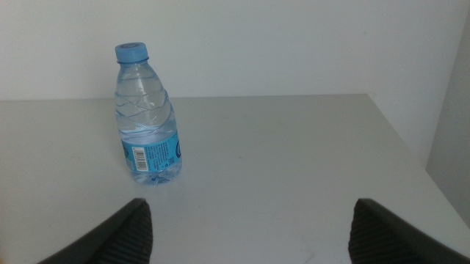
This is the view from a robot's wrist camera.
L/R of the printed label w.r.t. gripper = left
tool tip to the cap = 26.6 cm
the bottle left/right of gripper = left
